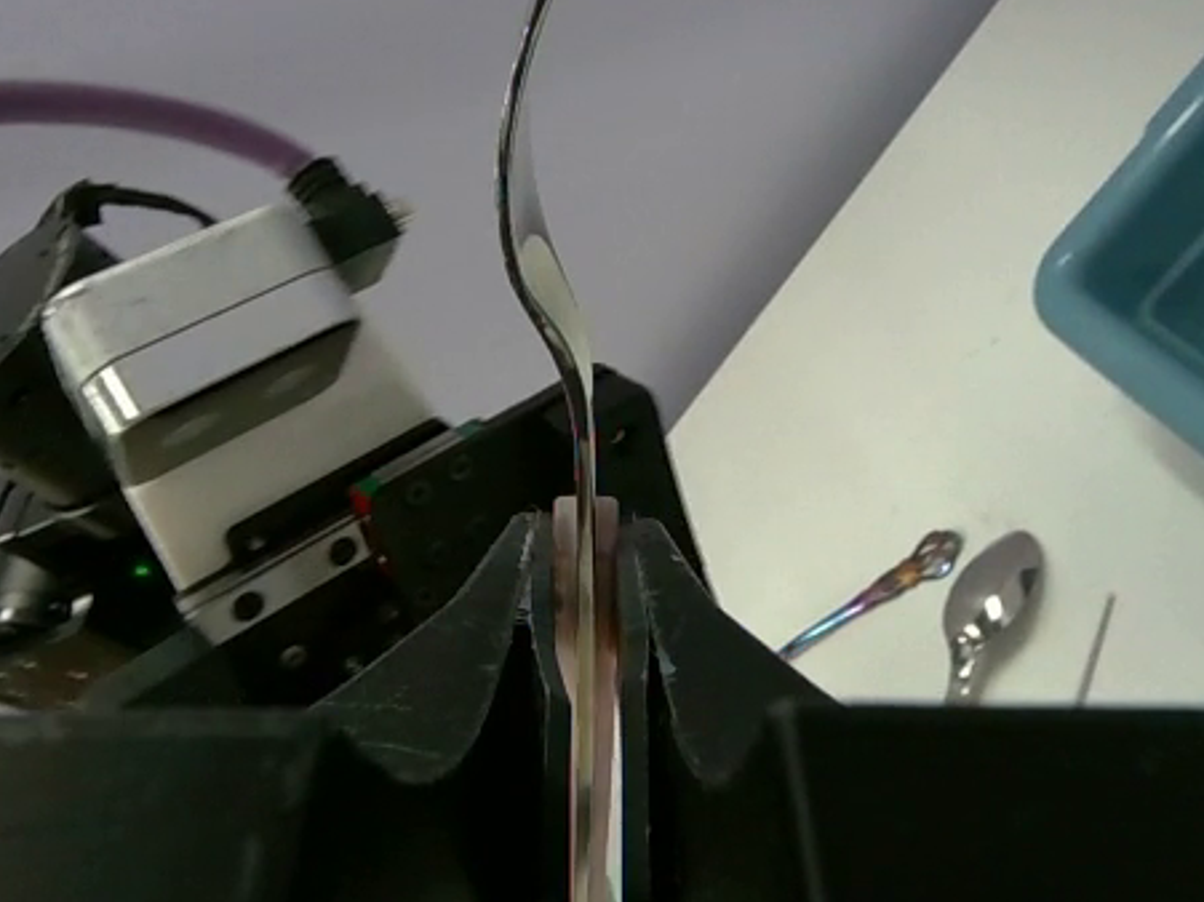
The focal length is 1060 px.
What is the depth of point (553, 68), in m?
0.67
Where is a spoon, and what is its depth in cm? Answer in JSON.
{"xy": [997, 593], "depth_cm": 49.0}
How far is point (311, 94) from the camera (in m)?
0.65
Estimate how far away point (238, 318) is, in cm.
16.4
